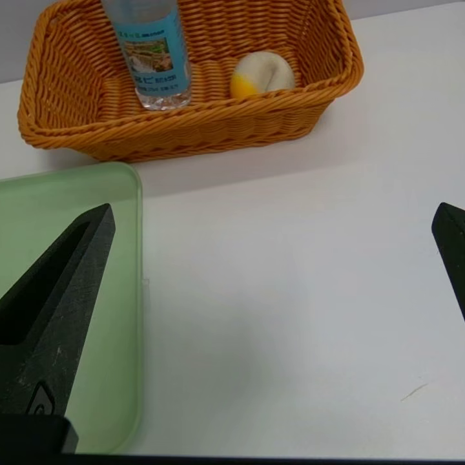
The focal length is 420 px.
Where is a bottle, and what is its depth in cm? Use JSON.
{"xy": [144, 20], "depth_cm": 35.4}
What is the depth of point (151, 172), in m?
0.425
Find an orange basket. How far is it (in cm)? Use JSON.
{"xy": [81, 113], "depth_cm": 43.6}
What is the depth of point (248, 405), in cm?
30.9
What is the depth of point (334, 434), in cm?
29.3
